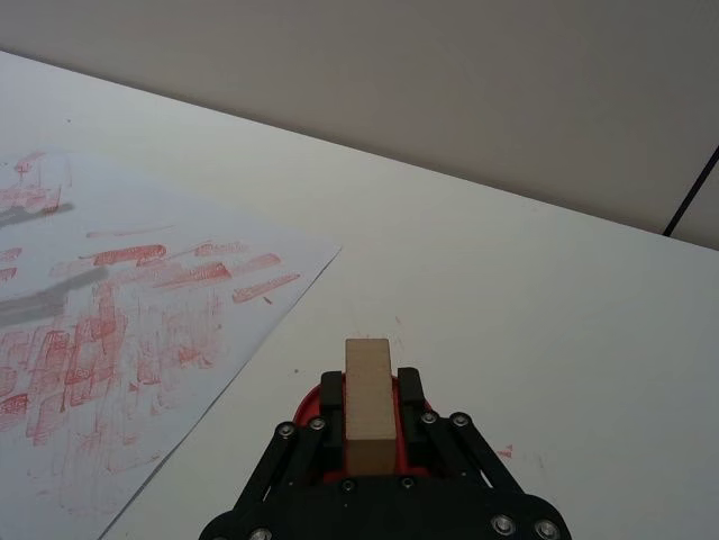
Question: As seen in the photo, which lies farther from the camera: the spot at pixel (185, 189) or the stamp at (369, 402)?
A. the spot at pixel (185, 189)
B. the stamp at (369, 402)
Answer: A.

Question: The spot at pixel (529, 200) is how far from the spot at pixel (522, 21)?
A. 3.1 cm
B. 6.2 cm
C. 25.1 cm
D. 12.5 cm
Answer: D.

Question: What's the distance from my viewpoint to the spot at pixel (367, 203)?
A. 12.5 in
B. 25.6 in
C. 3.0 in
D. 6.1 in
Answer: A.

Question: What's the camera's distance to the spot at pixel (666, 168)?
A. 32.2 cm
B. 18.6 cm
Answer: A.

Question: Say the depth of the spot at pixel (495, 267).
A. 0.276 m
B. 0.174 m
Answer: A.

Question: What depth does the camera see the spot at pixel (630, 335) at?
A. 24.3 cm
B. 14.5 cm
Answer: A.

